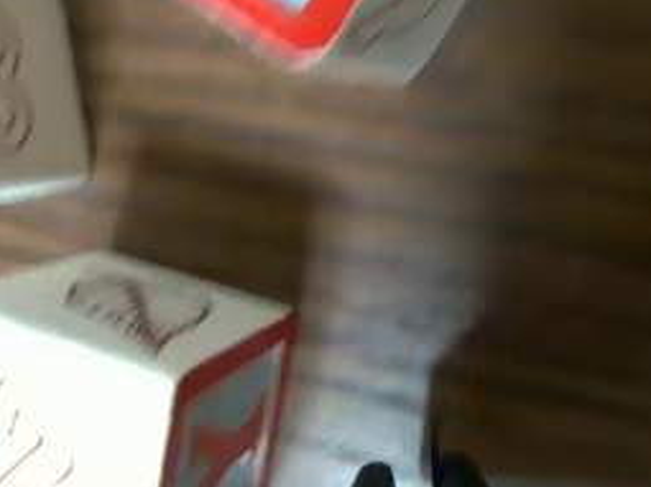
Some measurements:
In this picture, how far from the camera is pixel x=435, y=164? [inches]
From the viewpoint of this photo, pixel x=435, y=164 is 3.9 inches away.

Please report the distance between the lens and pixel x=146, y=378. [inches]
Along the camera's viewing axis, pixel x=146, y=378 is 3.3 inches out.

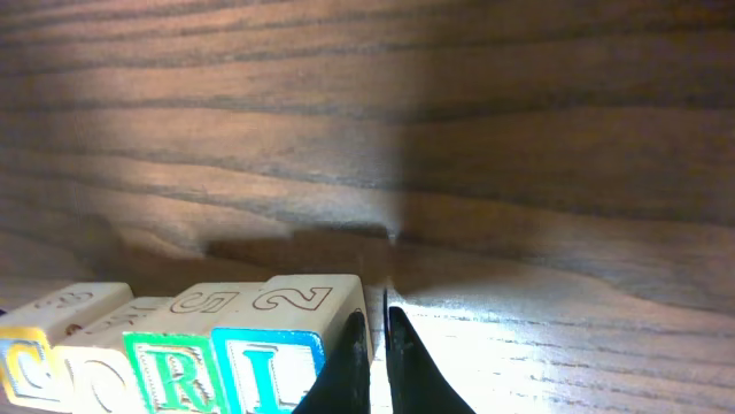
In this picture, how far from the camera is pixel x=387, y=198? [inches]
From the viewpoint of this photo, pixel x=387, y=198 is 4.0 inches away.

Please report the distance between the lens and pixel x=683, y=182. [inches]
Along the camera's viewing axis, pixel x=683, y=182 is 3.2 inches out.

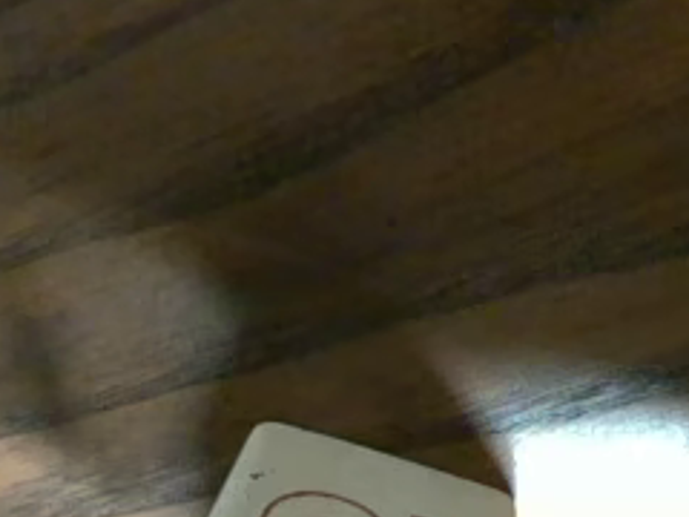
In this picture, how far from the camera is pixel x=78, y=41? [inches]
From the viewpoint of this photo, pixel x=78, y=41 is 3.6 inches away.

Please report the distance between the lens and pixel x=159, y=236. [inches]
Along the camera's viewing axis, pixel x=159, y=236 is 3.8 inches out.

